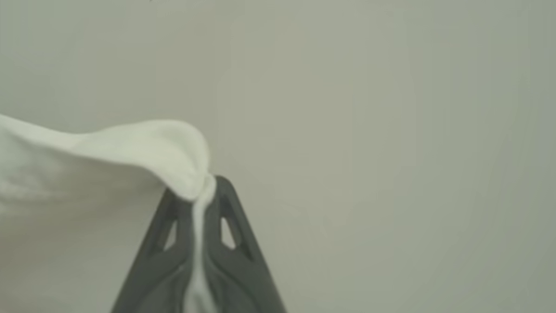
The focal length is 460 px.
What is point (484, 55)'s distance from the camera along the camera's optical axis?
47.2 cm

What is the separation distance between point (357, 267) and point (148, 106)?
1.053 feet

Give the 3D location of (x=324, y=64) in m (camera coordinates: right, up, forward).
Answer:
(0.048, 0.100, 0.507)

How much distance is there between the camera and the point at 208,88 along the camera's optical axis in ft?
1.780

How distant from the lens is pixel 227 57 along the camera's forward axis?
53.3 centimetres

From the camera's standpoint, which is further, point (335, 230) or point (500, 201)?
point (335, 230)

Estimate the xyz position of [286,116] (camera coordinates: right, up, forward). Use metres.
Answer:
(0.008, 0.045, 0.523)

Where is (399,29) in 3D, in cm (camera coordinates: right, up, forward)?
(12.1, 12.9, 48.7)

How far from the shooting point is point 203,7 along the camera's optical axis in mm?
533

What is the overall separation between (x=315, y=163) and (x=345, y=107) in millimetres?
69

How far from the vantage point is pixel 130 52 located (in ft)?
1.845

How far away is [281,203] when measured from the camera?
21.07 inches

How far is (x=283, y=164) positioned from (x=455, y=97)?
0.189 meters

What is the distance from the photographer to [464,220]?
19.30 inches

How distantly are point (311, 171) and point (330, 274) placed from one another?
0.122m

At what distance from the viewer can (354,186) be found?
51.3cm

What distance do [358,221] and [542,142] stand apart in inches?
7.48

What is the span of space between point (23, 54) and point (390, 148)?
1.662 feet

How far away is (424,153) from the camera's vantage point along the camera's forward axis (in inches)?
19.40
